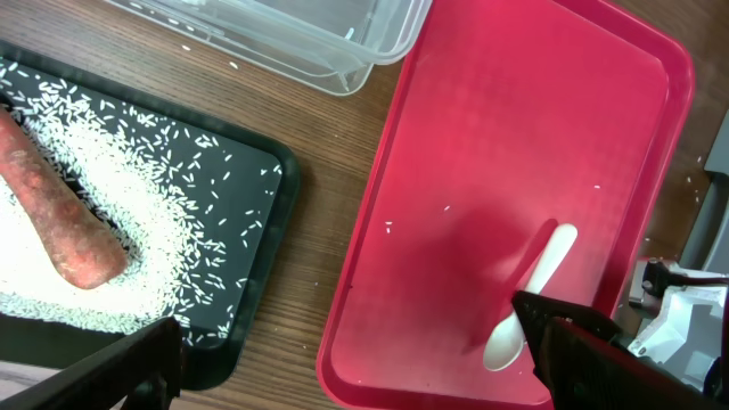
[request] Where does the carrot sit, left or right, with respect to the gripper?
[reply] The carrot? left.
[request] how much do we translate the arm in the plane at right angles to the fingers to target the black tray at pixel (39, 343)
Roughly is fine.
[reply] That's 22 cm to the left and 12 cm down.
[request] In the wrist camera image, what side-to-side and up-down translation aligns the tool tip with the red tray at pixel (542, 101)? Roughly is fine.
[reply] You'd go 16 cm to the right and 1 cm up.
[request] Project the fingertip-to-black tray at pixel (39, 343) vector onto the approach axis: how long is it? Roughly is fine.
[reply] 11 cm ahead.
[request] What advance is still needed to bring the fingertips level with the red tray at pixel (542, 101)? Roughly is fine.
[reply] About 28 cm along the axis.
